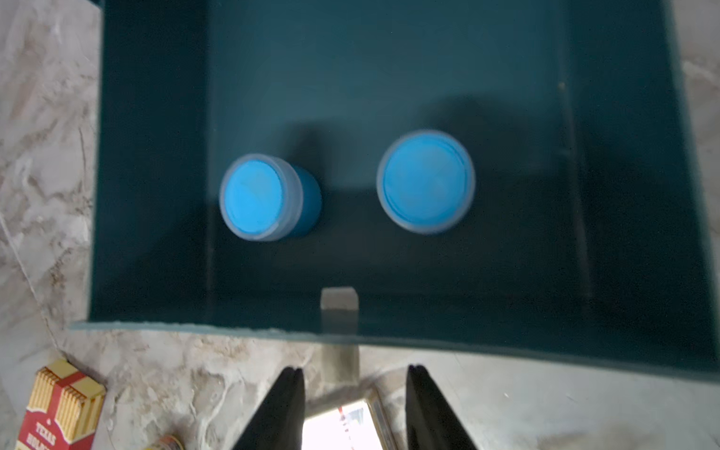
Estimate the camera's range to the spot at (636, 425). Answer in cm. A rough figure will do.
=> Roughly 18 cm
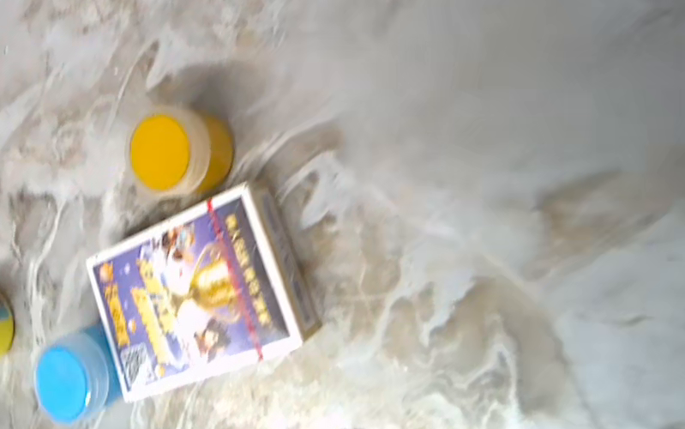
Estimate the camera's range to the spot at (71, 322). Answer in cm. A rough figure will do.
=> Roughly 27 cm
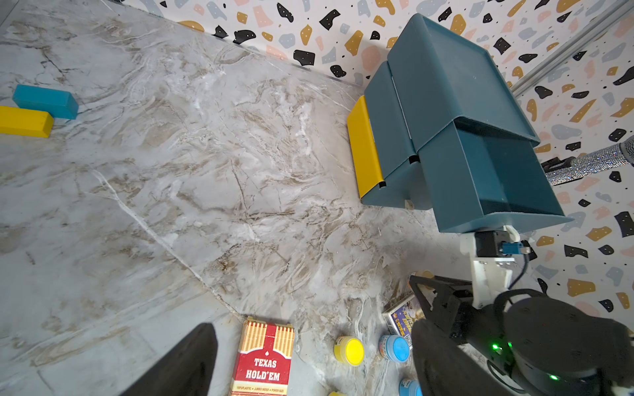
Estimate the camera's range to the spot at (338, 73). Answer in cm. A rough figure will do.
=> Roughly 59 cm
